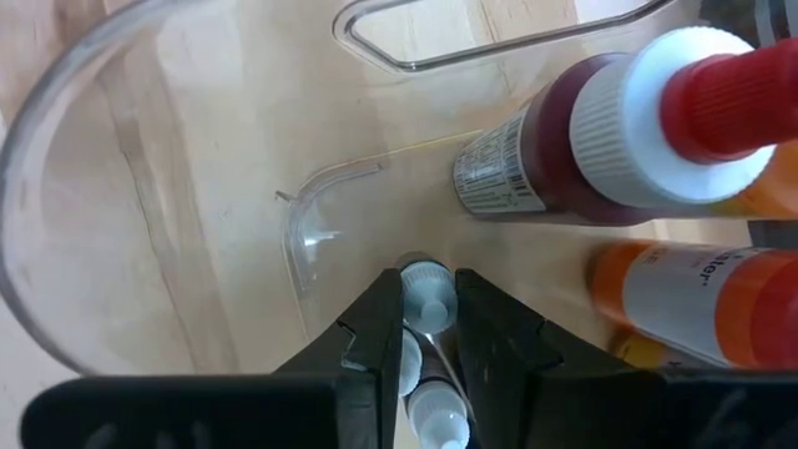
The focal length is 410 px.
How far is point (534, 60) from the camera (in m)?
0.162
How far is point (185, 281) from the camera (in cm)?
15.1
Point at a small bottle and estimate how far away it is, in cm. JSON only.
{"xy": [707, 297], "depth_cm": 10.9}
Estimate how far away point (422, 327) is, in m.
0.100
